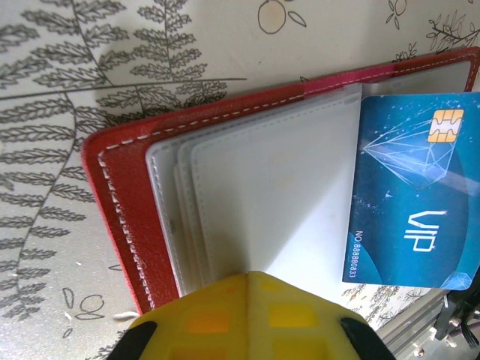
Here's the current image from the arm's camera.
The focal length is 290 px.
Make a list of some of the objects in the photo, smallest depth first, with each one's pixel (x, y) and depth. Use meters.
1. red leather card holder: [115, 166], 0.062 m
2. blue VIP card: [415, 215], 0.104 m

